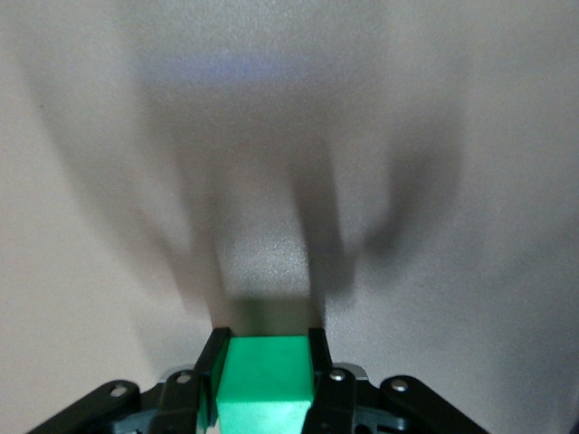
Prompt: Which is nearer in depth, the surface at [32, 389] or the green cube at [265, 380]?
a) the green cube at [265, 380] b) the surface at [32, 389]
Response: a)

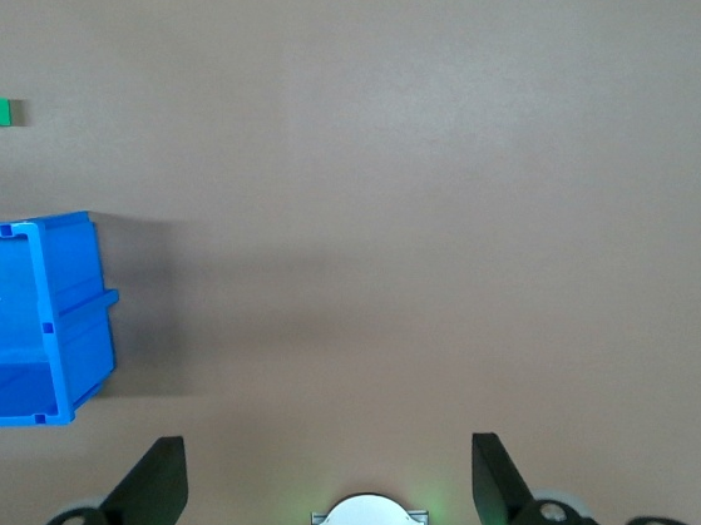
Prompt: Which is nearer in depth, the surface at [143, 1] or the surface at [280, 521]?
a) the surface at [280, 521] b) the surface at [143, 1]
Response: b)

